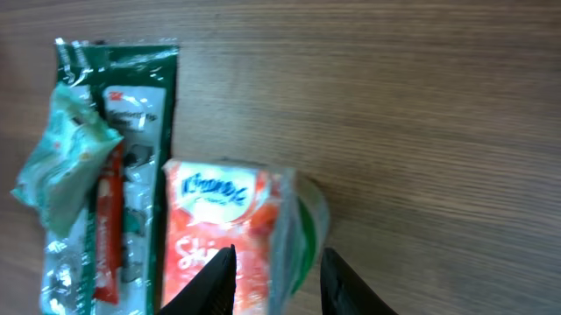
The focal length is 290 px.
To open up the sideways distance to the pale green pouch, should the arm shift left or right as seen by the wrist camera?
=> right
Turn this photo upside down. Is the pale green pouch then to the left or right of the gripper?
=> right
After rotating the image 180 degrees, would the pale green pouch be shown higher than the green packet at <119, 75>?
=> yes
